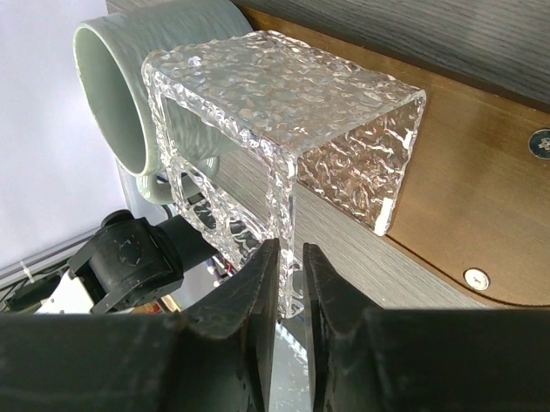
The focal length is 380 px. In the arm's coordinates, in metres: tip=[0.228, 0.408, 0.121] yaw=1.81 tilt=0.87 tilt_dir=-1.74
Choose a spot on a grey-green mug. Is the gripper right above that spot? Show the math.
Grey-green mug: pixel (116, 37)
Going straight down, the gripper lands at: (399, 183)
Gap right in the picture ≈ -0.116 m
Gap up in the picture ≈ 0.064 m
Picture right, in the arm's axes = (cos(yaw), sin(yaw)) = (cos(1.81), sin(1.81)) = (-0.237, 0.972)
Picture up, in the arm's axes = (-sin(yaw), cos(yaw)) = (-0.972, -0.237)
Move = gap right · picture right + gap up · picture up = -0.116 · (-0.237, 0.972) + 0.064 · (-0.972, -0.237) = (-0.035, -0.128) m
Target = tip + move = (0.228, 0.408) + (-0.035, -0.128) = (0.193, 0.280) m
Distance to move = √((-0.035)² + (-0.128)²) = 0.133 m
Lined up (within 0.02 m)? 0.133 ≥ 0.02, so no
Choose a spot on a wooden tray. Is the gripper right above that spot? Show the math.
Wooden tray: pixel (521, 216)
Going straight down, the gripper lands at: (399, 183)
Gap right in the picture ≈ 0.057 m
Gap up in the picture ≈ 0.007 m (measured parallel to the ground, though from here the point appears below the landing spot)
Picture right, in the arm's axes = (cos(yaw), sin(yaw)) = (cos(1.81), sin(1.81)) = (-0.237, 0.972)
Picture up, in the arm's axes = (-sin(yaw), cos(yaw)) = (-0.972, -0.237)
Move = gap right · picture right + gap up · picture up = 0.057 · (-0.237, 0.972) + 0.007 · (-0.972, -0.237) = (-0.020, 0.054) m
Target = tip + move = (0.228, 0.408) + (-0.020, 0.054) = (0.208, 0.462) m
Distance to move = √((-0.020)² + 0.054²) = 0.058 m
Lined up (within 0.02 m)? 0.058 ≥ 0.02, so no
